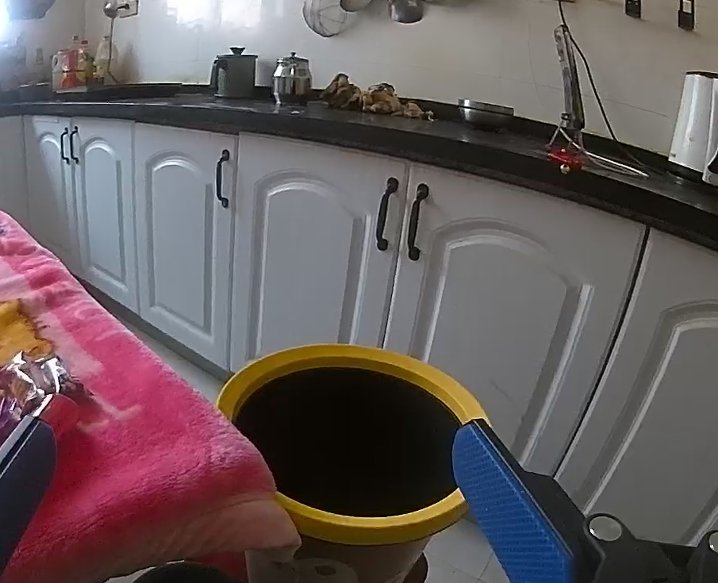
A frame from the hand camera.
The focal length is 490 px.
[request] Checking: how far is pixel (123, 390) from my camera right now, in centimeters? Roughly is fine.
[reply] 36 centimeters.
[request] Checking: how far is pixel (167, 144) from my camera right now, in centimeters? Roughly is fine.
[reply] 108 centimeters.
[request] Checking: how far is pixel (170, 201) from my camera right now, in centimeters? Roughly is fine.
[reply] 113 centimeters.
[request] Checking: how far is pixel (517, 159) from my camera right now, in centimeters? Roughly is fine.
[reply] 66 centimeters.
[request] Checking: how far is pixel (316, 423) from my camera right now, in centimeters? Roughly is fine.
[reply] 57 centimeters.
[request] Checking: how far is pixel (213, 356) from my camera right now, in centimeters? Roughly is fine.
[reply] 122 centimeters.
